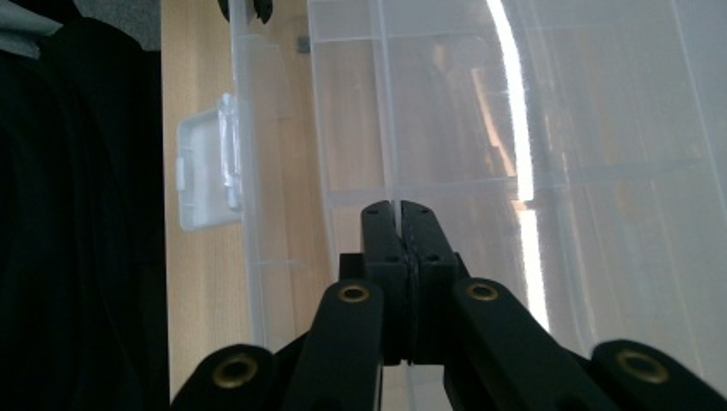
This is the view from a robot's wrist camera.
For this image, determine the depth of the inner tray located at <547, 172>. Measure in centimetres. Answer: About 27.3 centimetres
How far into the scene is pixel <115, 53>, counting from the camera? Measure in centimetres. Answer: About 33.2 centimetres
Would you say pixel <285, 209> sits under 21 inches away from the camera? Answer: Yes
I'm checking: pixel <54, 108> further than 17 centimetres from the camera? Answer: Yes
